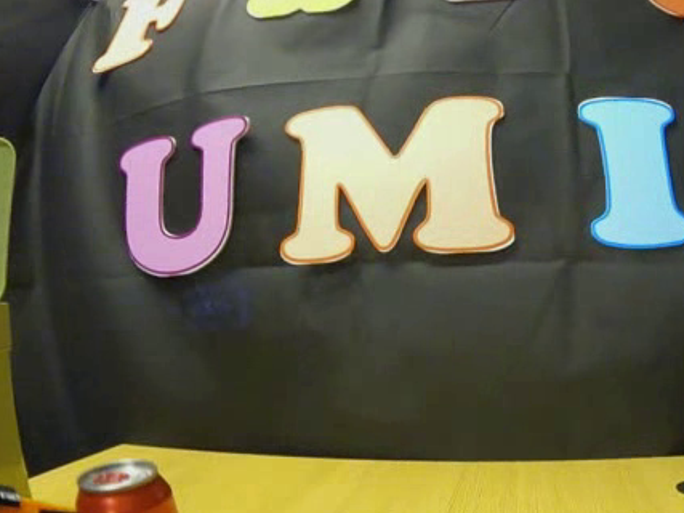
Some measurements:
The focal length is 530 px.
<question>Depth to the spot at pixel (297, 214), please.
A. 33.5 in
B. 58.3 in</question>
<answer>A</answer>
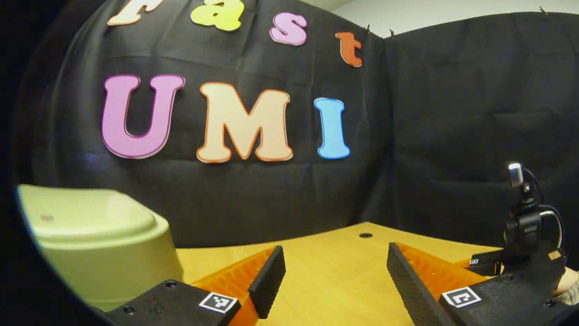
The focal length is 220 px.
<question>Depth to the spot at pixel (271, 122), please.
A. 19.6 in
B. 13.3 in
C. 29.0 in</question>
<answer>C</answer>
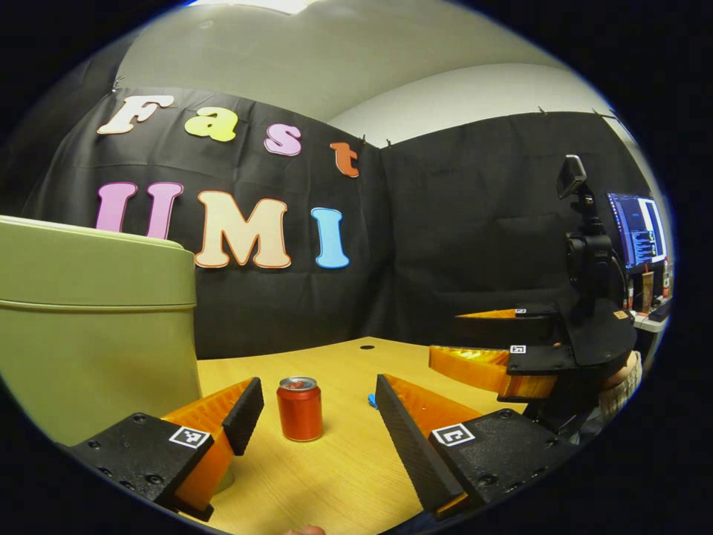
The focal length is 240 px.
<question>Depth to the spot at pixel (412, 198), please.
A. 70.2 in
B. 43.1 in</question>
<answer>B</answer>
